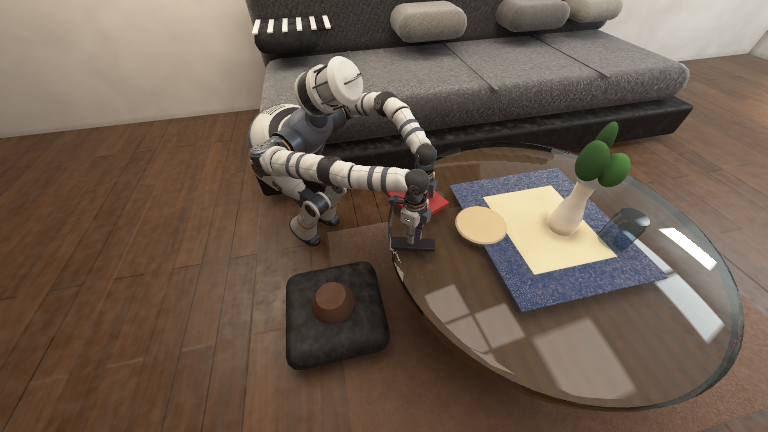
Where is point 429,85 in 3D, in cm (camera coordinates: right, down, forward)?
(27.4, -78.6, 175.1)

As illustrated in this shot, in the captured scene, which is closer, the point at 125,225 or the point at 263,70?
the point at 125,225

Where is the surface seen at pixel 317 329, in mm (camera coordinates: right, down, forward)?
(-262, 448, 1148)

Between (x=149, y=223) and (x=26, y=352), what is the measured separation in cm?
73.4

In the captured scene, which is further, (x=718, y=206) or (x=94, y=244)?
(x=718, y=206)

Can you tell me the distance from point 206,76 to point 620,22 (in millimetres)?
3863

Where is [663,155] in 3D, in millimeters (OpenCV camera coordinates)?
(2026, -438, 2108)

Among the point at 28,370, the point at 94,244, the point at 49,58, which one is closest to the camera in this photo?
the point at 28,370

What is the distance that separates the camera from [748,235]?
1.60 meters

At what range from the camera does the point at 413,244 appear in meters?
0.98

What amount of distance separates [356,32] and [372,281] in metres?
1.77

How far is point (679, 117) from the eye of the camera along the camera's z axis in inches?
81.58

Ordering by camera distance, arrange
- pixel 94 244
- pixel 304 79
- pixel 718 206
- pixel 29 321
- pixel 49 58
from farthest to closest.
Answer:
pixel 49 58, pixel 718 206, pixel 94 244, pixel 29 321, pixel 304 79

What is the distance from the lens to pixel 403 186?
747mm

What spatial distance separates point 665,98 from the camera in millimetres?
2110

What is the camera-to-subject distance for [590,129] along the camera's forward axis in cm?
196.4

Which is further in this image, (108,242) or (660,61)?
(660,61)

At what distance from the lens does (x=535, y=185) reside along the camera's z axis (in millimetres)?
1189

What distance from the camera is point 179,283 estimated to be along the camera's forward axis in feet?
4.73

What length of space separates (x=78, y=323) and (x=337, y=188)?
1.31m

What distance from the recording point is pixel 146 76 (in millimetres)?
2299

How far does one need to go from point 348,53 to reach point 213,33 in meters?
1.05

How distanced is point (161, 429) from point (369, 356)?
30.53 inches
